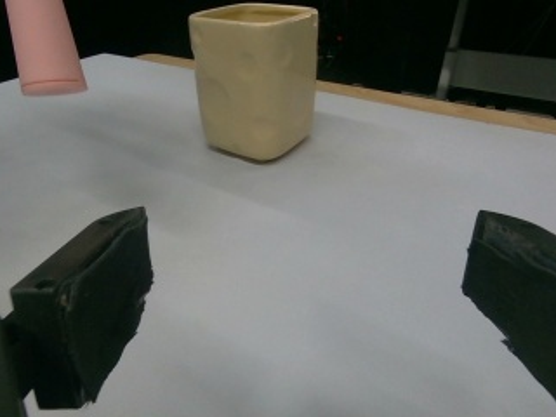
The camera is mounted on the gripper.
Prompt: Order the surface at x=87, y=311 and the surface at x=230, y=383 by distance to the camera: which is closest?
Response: The surface at x=87, y=311.

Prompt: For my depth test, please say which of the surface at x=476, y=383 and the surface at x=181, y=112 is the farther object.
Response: The surface at x=181, y=112.

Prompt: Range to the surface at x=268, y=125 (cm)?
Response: 29.6 cm.

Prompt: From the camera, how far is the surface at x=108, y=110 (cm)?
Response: 43.1 cm.

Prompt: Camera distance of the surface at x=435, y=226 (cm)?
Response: 25.3 cm.

